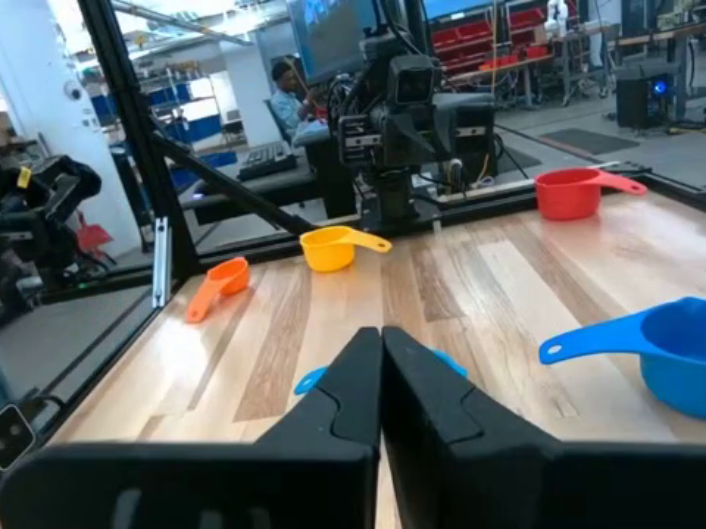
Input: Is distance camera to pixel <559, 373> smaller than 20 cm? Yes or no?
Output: no
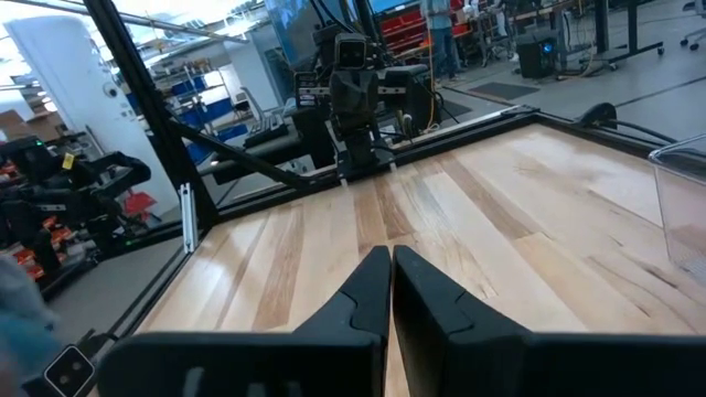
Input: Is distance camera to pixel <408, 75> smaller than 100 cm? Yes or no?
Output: yes
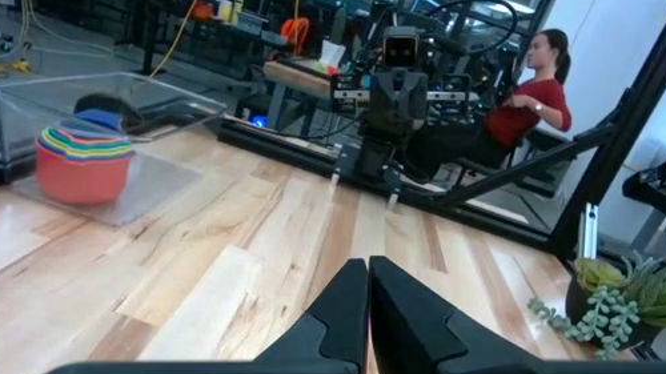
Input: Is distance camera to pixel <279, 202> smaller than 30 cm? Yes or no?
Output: no
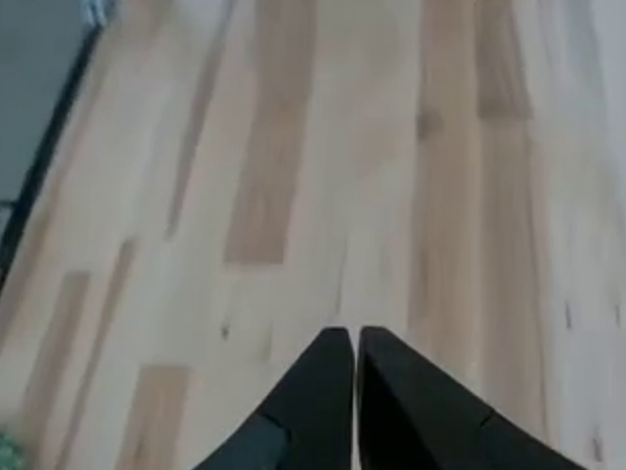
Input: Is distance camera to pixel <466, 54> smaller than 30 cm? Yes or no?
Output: no
